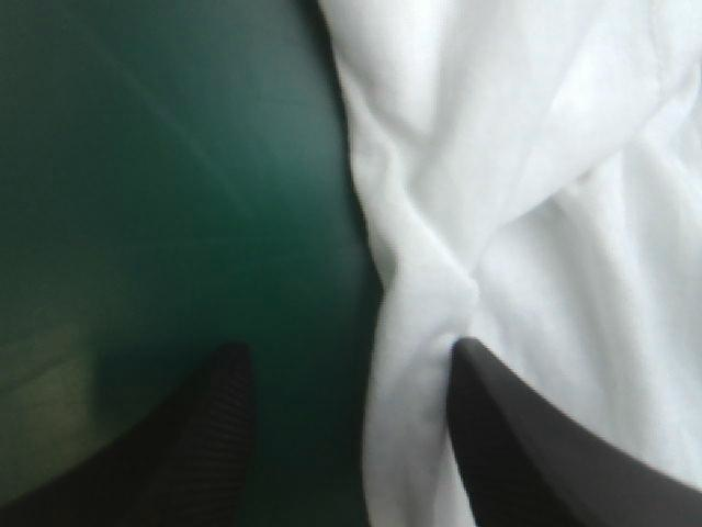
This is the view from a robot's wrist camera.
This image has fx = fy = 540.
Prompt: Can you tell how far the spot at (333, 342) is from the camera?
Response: 137 mm

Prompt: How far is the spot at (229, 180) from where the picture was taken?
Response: 132 mm

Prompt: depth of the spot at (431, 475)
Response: 121 mm

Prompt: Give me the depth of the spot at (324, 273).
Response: 136 mm

